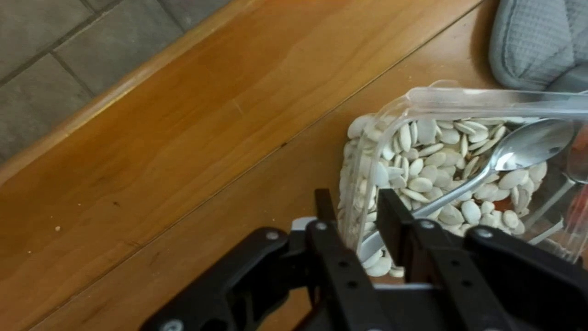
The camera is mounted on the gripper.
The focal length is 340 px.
which is nearer, the spoon near (528, 145) or the spot at pixel (166, 83)
the spot at pixel (166, 83)
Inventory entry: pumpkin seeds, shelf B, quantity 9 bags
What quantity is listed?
9 bags
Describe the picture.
A black gripper reaches toward a clear plastic container of pale seeds with a spoon in it, on a wooden surface beside grey tiles.
Distance from camera to the spot at pixel (270, 36): does it exceed 30 centimeters? Reply YES or NO.
NO
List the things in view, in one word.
Seeds, spoon, container, gripper, table, tiles, fabric
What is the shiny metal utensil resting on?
The spoon is resting on the pale seeds in the clear container.
